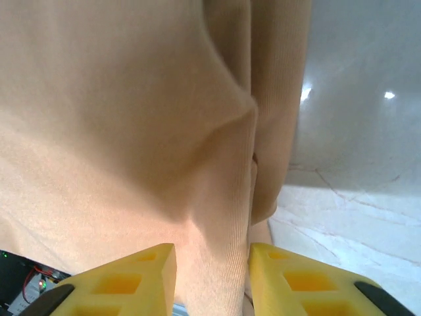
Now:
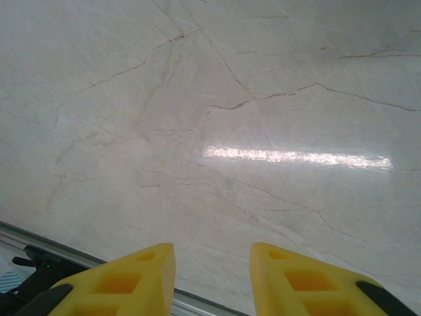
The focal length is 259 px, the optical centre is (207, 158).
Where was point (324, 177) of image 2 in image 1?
[327, 99]
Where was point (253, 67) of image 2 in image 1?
out of view
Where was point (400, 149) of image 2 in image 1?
out of view
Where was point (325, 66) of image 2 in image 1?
out of view
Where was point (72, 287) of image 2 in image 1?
on the gripper
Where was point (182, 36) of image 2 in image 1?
out of view
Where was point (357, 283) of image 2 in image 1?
on the gripper
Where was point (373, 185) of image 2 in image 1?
out of view
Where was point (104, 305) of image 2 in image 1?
on the gripper
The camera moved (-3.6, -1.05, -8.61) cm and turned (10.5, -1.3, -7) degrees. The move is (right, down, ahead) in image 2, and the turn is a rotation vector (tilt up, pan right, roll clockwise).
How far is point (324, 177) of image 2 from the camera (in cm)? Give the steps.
Match in image 1: (327, 99)
Lens distortion: small
With the camera's turn undone = (327, 99) rotated by (-10.5, 1.3, 7) degrees = (335, 162)
Disparity in y = 162 - 177 = -15 px
Pixels from centre = 162 - 158 = 4 px
Depth = (focal length * move down - pixels from centre * move ahead) / disparity = (259 * (-1.05) - 4 * (-8.61)) / (-15) = (-271.95 - (-34.44)) / (-15) = -237.51 / (-15) = 15.8 cm
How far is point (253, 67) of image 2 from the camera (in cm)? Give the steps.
Match in image 1: out of view, so can't triangulate
Depth: about 14.5 cm
